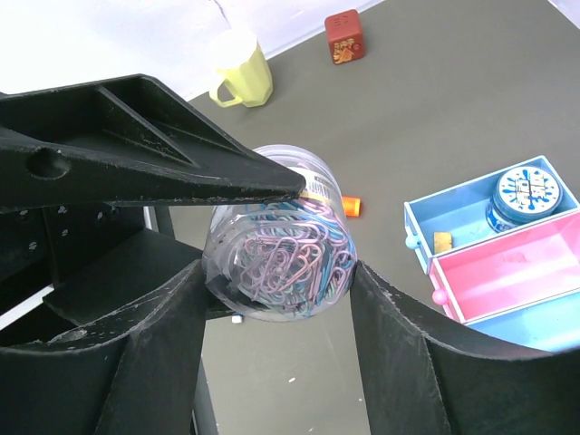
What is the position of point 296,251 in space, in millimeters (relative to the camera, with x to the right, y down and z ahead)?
(2, 11, 125)

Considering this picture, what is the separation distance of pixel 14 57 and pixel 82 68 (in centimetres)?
10.0

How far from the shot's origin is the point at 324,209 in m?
0.129

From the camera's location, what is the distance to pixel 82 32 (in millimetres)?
598

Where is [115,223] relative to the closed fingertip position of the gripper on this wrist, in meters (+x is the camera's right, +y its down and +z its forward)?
(-0.076, -0.019, 0.013)

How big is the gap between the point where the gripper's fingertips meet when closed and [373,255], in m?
0.364

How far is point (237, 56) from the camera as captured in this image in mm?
540

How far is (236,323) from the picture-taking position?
118mm

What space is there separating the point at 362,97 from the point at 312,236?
52.0 centimetres

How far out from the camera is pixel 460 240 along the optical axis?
0.462 m

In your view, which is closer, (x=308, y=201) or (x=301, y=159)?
(x=308, y=201)

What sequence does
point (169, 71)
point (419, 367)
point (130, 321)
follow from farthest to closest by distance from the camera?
point (169, 71), point (130, 321), point (419, 367)

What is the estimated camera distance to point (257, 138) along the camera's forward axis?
61.7 cm

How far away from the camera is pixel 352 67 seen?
0.614 meters

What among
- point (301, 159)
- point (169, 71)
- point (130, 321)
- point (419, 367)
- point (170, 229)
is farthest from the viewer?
point (169, 71)

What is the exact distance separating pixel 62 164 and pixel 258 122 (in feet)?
1.827

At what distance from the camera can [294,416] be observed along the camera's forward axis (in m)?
0.449

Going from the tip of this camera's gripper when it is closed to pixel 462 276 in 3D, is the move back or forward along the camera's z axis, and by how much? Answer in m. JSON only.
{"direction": "forward", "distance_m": 0.298}

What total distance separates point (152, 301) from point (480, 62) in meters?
0.622

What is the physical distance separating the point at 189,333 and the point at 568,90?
0.625 m

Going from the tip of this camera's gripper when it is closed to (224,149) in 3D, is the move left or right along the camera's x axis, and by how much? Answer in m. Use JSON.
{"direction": "left", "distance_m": 0.021}

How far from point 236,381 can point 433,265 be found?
29.9cm

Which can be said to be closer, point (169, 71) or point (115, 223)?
point (115, 223)

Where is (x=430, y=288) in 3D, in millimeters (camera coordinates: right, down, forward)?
(182, 88, 457)

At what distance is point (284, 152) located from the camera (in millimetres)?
153

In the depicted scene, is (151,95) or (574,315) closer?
(151,95)

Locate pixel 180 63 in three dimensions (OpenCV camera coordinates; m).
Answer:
(-0.219, -0.315, 0.710)
